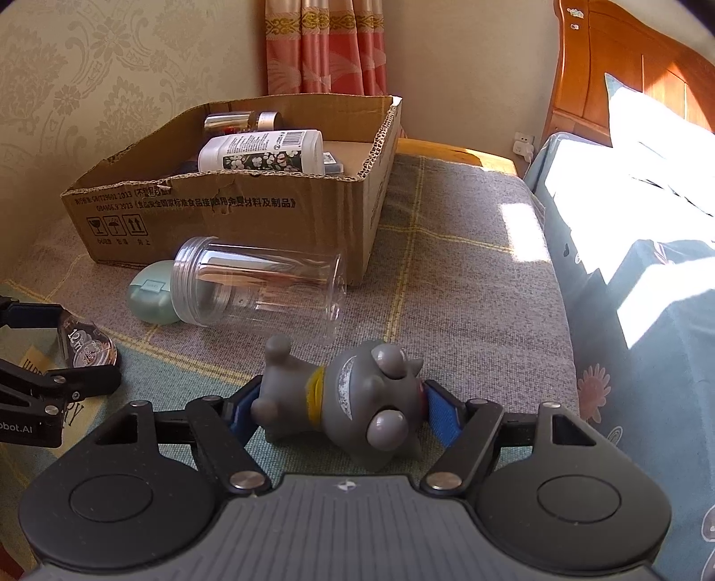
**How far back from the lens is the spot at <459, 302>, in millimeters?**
The depth is 206mm.

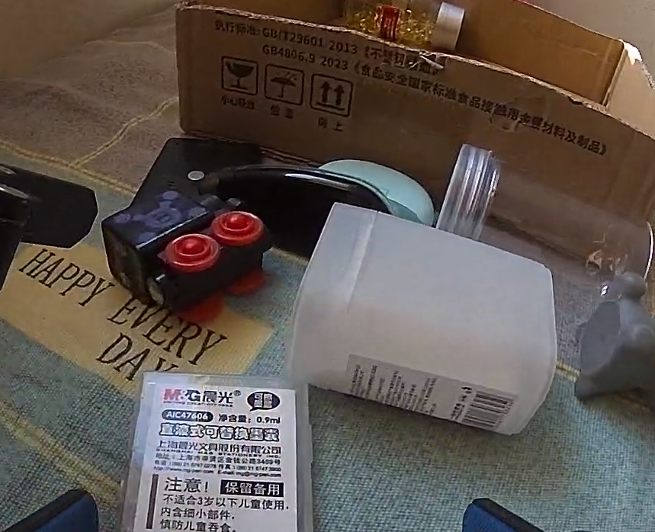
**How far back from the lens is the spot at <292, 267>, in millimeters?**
The depth is 236mm.

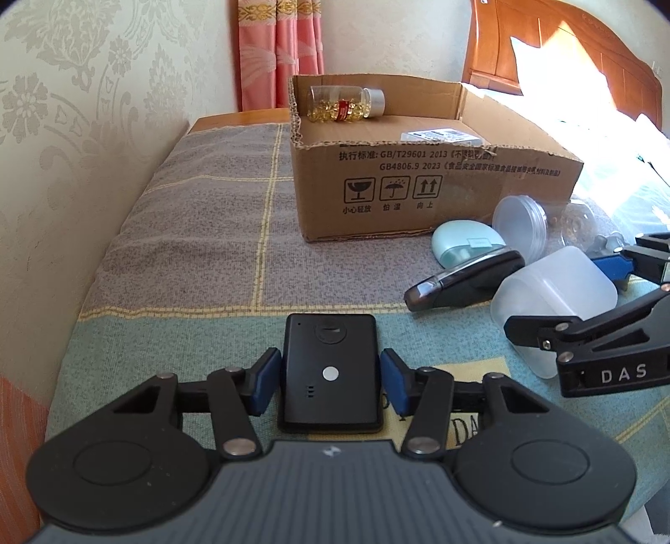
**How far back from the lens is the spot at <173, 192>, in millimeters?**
The depth is 257mm.

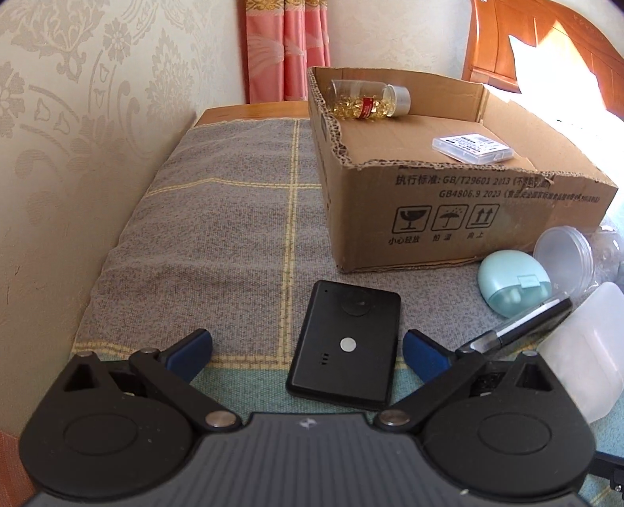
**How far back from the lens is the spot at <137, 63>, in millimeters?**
The depth is 206mm.

